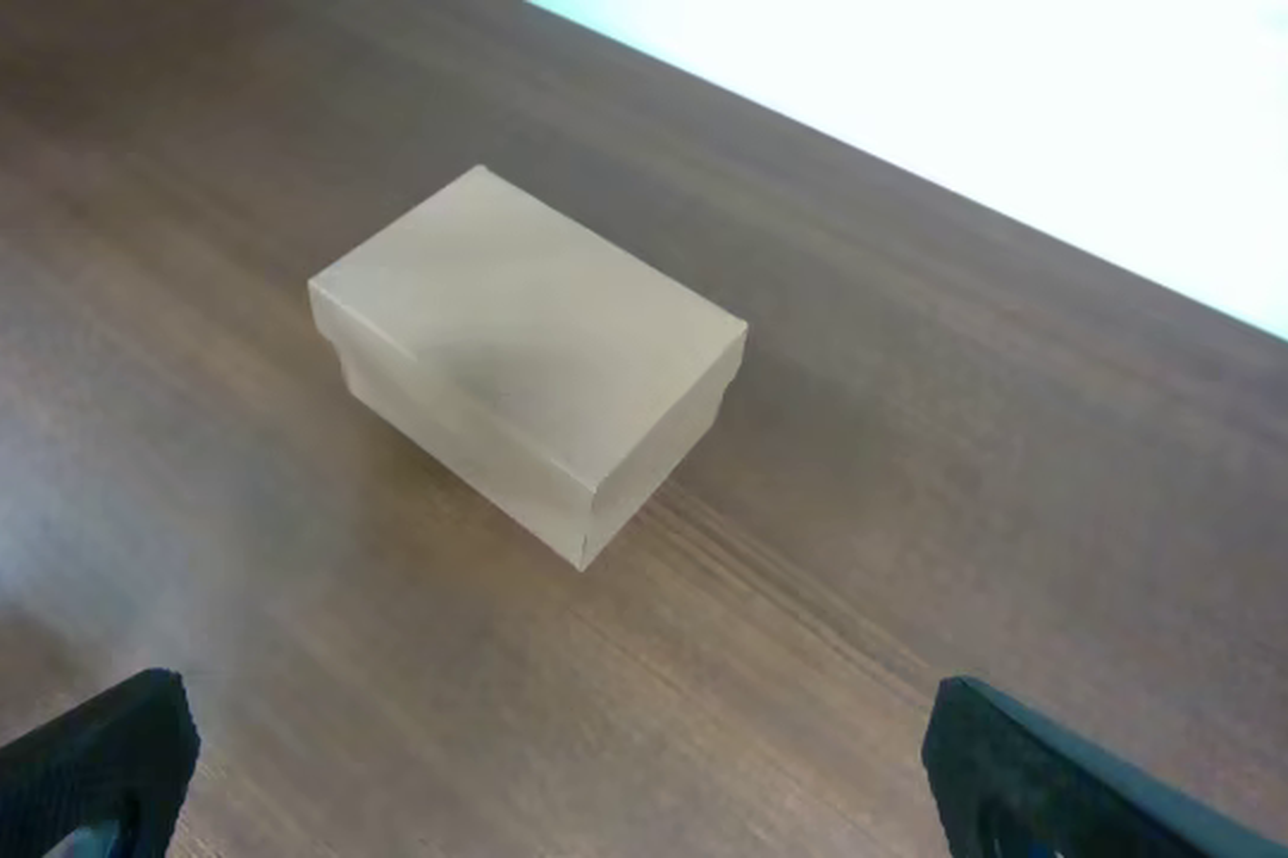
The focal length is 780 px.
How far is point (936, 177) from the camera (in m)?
0.652
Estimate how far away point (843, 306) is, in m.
0.563
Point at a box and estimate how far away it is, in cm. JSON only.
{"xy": [530, 349], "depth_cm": 39.5}
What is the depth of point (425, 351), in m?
0.391
